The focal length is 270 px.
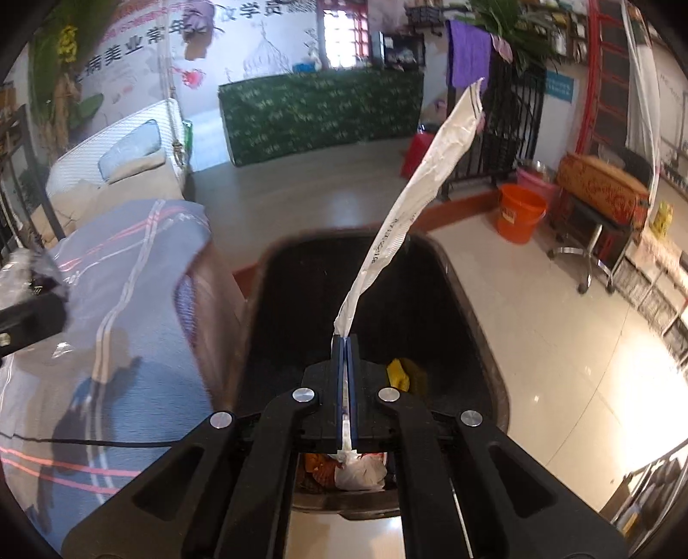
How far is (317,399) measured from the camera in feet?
0.247

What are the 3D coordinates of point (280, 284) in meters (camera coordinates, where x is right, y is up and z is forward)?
(-0.080, -0.007, 0.313)

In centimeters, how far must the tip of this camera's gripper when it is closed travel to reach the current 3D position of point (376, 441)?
6.7

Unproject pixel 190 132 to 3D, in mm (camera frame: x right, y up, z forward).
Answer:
(-1410, 1325, 1823)

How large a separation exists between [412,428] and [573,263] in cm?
169.6

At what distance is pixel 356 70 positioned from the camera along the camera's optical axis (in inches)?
70.31

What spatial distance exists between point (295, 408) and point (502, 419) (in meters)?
0.154

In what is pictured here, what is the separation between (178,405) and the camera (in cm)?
13.6

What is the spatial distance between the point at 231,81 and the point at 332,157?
1262 millimetres

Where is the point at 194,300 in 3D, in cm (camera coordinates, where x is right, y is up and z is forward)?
(-12.5, -1.8, 19.1)

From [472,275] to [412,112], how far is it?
2.004 meters

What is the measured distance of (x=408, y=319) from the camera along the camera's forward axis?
1.192ft

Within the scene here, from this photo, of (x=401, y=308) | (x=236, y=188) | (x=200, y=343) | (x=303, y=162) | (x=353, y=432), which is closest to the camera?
(x=353, y=432)

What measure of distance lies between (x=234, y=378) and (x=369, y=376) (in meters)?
0.134

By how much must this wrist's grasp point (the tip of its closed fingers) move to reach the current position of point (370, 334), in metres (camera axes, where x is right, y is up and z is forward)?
(0.040, -0.057, 0.304)

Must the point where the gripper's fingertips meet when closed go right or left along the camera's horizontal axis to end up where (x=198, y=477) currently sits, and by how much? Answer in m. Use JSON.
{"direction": "left", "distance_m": 0.035}

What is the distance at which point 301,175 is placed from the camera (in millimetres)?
1681

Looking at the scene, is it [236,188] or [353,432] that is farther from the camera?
[236,188]

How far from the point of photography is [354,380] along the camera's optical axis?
0.087 meters

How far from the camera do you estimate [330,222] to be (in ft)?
4.004

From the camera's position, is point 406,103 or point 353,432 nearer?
point 353,432

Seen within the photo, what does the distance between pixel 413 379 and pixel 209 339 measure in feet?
0.985

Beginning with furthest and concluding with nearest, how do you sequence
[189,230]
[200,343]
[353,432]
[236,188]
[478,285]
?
[236,188]
[478,285]
[189,230]
[200,343]
[353,432]

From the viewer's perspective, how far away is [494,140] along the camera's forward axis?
1359mm

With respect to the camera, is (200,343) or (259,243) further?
(259,243)

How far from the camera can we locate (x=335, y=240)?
0.333 meters

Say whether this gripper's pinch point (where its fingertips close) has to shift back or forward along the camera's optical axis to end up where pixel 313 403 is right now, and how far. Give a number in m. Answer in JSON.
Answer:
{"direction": "back", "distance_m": 0.056}
